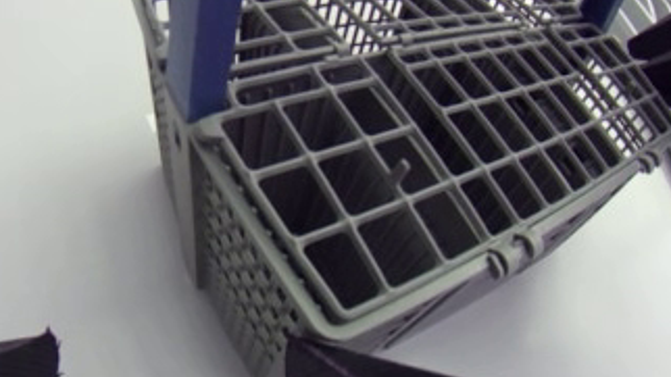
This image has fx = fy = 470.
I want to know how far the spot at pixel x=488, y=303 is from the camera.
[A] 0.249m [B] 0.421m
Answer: A
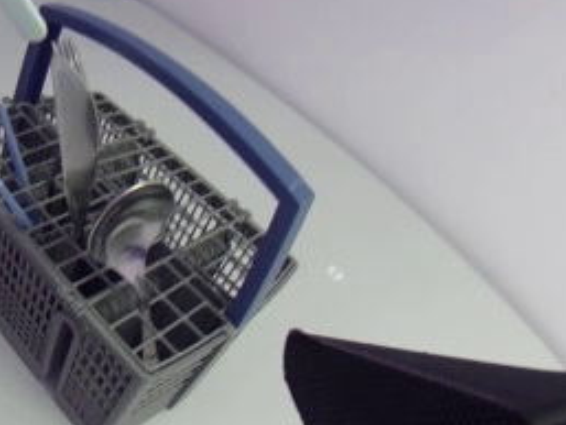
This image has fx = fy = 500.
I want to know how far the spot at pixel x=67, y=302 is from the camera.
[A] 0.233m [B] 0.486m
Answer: A
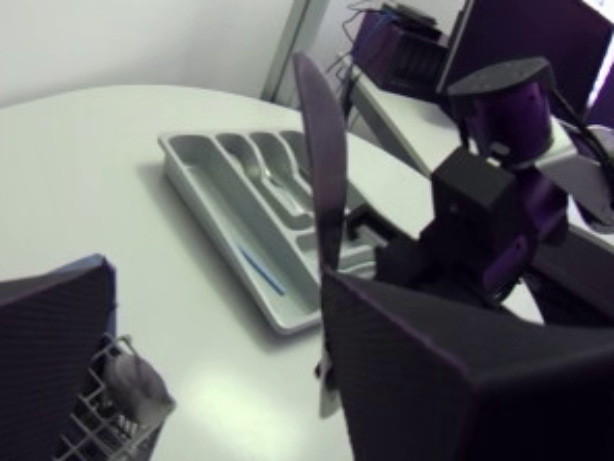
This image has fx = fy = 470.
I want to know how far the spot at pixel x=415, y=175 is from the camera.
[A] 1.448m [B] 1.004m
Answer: B
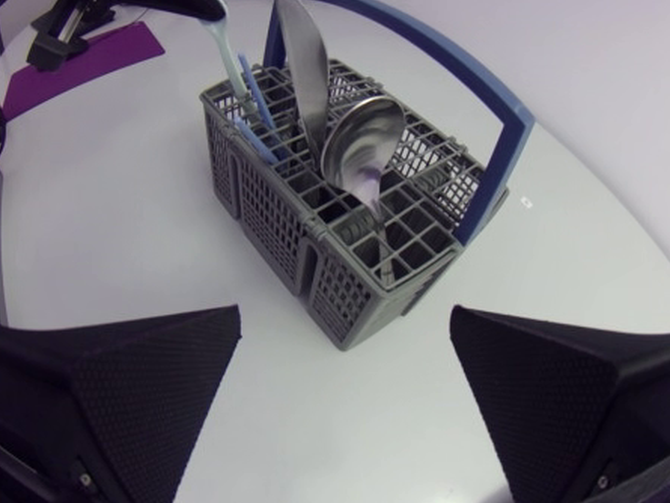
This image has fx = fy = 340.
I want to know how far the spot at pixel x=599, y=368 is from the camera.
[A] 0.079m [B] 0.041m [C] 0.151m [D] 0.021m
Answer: B
